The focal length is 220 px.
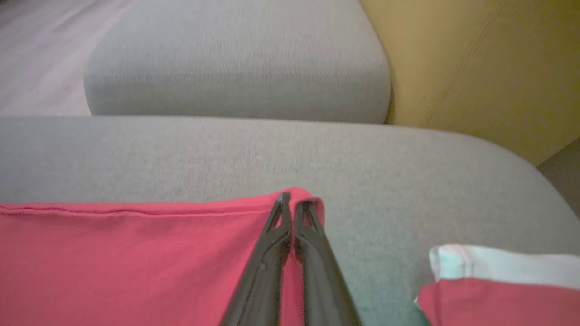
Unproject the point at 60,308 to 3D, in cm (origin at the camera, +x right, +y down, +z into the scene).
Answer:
(-13.4, 7.5, 12.2)

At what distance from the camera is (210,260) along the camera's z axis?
13.7 cm

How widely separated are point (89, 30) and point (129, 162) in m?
1.534

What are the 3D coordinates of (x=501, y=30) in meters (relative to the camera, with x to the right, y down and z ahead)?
(0.237, -0.170, 0.235)

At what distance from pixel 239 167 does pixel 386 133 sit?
16.6cm

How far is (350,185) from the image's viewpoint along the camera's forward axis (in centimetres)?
19.1

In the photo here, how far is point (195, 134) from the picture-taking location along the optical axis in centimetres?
22.7

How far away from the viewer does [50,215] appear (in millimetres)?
153

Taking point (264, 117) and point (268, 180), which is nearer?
point (268, 180)

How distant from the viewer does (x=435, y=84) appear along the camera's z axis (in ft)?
1.058

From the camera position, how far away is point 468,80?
0.288 meters

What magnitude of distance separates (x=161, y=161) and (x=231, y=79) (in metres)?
0.211

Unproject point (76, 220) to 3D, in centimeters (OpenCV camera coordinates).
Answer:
(-15.2, 2.8, 15.2)

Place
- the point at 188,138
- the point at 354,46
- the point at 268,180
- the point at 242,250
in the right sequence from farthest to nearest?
the point at 354,46 → the point at 188,138 → the point at 268,180 → the point at 242,250

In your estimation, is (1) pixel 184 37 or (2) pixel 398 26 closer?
(1) pixel 184 37

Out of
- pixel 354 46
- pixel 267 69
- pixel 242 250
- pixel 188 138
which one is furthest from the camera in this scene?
pixel 354 46

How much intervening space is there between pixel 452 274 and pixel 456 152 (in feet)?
0.570

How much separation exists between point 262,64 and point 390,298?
35.1cm

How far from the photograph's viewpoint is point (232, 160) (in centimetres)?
20.2

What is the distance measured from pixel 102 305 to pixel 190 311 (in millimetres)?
52

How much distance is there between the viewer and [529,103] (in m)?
0.293

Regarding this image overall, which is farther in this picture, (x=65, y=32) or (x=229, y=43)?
(x=65, y=32)

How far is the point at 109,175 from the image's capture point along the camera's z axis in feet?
0.602
